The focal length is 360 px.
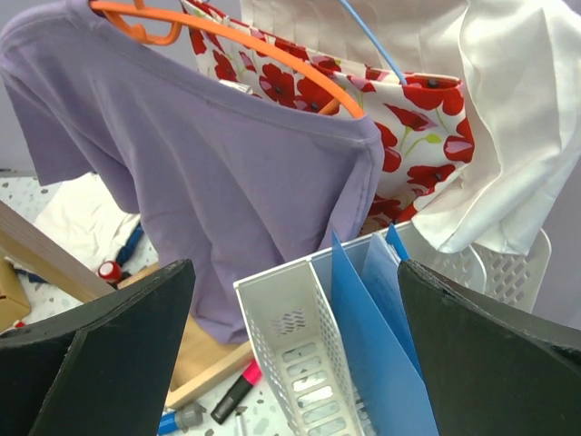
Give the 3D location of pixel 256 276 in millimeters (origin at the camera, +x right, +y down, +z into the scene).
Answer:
(-42, 54, 367)

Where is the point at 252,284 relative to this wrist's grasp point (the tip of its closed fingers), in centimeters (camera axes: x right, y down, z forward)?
(-4.6, 4.6, 22.6)

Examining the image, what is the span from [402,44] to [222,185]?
0.229 metres

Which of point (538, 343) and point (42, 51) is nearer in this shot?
point (538, 343)

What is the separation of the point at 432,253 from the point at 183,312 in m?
0.323

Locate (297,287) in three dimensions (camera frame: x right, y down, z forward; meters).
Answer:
(0.000, 0.074, 0.413)

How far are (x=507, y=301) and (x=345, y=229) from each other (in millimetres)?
237

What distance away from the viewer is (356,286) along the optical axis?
0.323 meters

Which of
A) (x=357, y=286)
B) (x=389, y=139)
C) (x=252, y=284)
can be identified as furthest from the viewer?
(x=252, y=284)

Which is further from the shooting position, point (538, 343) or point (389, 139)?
point (389, 139)

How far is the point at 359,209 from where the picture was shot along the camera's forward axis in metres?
0.343

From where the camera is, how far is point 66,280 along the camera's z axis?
1.192ft

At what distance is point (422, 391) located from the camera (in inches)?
10.34

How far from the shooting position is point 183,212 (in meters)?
0.445

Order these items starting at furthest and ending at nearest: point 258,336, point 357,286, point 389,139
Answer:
1. point 258,336
2. point 389,139
3. point 357,286

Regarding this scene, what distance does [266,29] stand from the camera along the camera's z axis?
440mm

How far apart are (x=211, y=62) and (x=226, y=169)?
0.475 ft

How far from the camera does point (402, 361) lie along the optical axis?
0.281 metres

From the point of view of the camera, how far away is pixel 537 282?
1.333ft

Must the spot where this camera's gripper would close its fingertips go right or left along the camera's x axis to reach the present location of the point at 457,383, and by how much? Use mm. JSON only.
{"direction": "right", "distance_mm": 44}

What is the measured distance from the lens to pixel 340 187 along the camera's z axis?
36.9 cm

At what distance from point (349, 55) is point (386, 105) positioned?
0.092m

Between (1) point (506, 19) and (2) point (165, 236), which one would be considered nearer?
(1) point (506, 19)

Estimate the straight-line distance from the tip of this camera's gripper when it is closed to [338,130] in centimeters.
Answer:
16.6

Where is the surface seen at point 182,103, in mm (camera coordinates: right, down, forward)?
(-100, -104, 308)

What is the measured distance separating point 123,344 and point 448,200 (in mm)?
340

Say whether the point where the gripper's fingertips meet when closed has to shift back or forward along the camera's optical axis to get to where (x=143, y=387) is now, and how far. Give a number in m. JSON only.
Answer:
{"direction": "back", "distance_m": 0.047}
